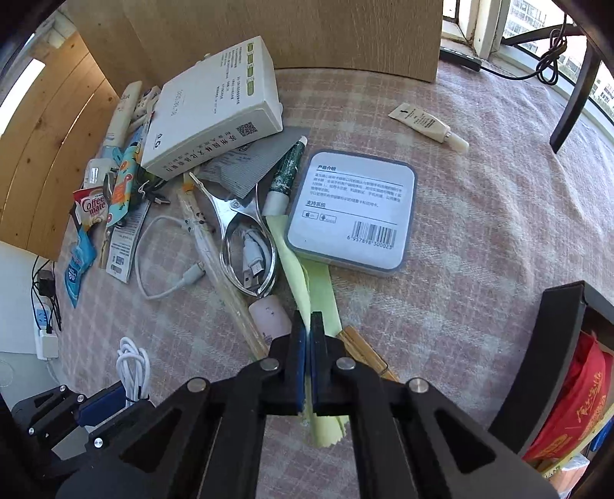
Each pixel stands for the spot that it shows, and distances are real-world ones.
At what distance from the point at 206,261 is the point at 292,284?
70 millimetres

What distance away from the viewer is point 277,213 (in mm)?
152

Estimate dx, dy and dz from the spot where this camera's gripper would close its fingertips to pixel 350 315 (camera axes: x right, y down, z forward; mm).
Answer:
(25, 0, 11)

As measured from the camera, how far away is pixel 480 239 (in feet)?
0.420

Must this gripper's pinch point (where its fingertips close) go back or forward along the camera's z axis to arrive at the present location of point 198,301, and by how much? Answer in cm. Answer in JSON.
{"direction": "forward", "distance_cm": 3.8}

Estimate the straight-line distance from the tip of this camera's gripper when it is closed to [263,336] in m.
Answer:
0.028

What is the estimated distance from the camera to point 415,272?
0.445ft

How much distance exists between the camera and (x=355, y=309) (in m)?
0.140

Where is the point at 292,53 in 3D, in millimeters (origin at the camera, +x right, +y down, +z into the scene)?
(-15, -212, 179)

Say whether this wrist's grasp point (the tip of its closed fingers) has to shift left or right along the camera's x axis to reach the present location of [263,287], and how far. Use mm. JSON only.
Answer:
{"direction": "left", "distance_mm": 27}

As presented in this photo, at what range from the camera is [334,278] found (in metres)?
0.147

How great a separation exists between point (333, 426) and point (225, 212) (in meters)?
0.142

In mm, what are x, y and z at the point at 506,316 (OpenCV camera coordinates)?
(131, 40, 111)

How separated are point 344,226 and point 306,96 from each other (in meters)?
0.148

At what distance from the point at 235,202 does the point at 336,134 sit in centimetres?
9.5

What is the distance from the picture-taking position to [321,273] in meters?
0.144

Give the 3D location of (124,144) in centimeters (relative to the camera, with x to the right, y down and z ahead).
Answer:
(-27.7, -16.9, 24.7)

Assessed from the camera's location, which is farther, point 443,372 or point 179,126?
point 179,126

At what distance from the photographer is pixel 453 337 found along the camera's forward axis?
0.121 meters

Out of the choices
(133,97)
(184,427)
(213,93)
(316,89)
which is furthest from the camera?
(133,97)

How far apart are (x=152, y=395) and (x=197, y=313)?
0.367 feet

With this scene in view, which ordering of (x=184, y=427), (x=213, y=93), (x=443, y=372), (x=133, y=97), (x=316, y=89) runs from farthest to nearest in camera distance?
(x=133, y=97), (x=316, y=89), (x=213, y=93), (x=443, y=372), (x=184, y=427)

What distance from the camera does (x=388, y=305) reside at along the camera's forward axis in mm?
136

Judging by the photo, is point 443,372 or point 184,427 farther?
point 443,372

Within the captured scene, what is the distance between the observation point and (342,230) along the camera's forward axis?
0.413 feet

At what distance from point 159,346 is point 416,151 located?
10.49 inches
